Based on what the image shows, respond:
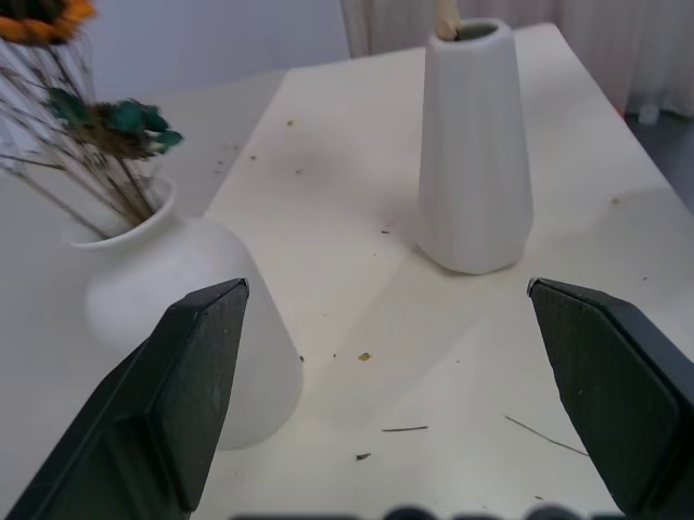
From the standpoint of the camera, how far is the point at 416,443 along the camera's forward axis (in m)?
0.22

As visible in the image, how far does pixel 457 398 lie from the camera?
0.753 ft

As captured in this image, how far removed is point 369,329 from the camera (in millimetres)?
276

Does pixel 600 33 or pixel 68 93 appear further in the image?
pixel 600 33

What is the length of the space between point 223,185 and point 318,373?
27.1 cm

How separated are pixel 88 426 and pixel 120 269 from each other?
119 mm

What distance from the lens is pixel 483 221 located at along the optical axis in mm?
257

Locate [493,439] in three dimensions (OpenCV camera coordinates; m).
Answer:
(0.071, 0.087, 0.209)

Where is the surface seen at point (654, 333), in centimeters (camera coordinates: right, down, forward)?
(5.1, 1.2, 7.0)

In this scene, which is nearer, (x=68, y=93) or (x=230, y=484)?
(x=68, y=93)

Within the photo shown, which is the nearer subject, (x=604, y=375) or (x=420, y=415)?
(x=604, y=375)

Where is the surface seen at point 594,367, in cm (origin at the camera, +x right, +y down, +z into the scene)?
(4.5, 1.9, 7.7)

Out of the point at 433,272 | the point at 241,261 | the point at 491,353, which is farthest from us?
the point at 433,272

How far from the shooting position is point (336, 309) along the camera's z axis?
0.29 meters

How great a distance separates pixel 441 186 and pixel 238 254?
125mm

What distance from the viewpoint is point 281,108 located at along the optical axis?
22.71 inches

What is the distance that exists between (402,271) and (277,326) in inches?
4.45

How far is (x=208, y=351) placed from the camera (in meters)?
0.08

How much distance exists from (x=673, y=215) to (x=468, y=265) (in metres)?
0.15

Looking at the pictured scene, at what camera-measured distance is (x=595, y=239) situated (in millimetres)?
291

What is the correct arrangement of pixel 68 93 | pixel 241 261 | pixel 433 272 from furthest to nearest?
pixel 433 272, pixel 241 261, pixel 68 93

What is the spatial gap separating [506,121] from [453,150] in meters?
0.03

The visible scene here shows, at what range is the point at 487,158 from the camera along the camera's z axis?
23.4 centimetres
